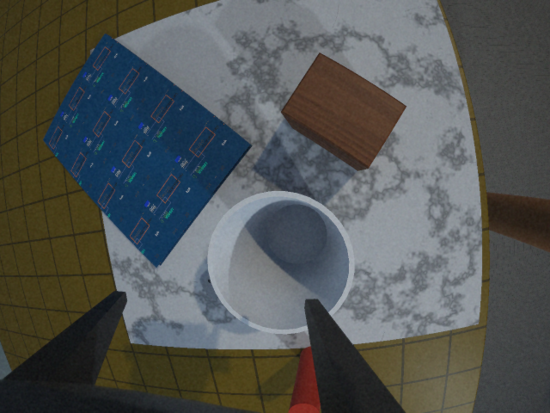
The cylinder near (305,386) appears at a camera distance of 22 centimetres.
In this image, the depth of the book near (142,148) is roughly 28 centimetres.
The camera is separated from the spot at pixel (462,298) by 25 centimetres.
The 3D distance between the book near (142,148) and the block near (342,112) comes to 19 centimetres.
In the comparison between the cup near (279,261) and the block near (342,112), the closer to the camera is the block.
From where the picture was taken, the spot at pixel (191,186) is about 28 centimetres away.
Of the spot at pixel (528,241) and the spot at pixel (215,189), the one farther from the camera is the spot at pixel (528,241).
